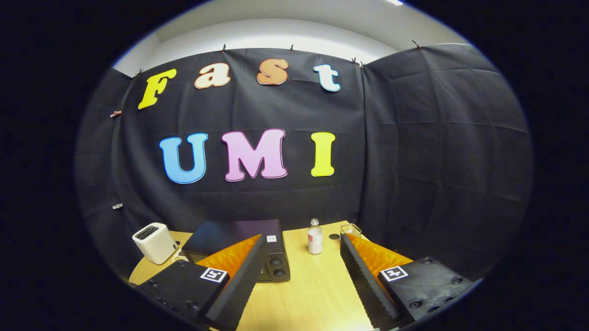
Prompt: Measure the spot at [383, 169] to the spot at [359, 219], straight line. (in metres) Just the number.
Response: 0.484

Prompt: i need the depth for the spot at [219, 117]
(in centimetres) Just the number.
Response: 79.1

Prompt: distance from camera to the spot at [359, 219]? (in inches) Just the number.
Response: 43.2

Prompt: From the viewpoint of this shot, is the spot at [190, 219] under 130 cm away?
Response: Yep

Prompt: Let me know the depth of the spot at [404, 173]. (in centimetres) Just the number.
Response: 82.1

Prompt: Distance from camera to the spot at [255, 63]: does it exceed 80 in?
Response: Nope

